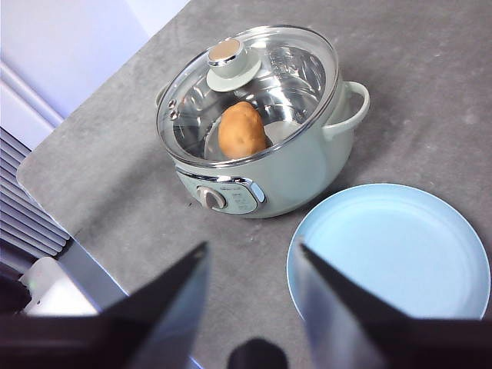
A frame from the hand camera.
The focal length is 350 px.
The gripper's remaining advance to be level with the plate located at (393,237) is nine inches.
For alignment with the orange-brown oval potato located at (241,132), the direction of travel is left.
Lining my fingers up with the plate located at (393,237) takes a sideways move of six inches to the right.
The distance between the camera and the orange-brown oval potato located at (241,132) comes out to eighteen inches.
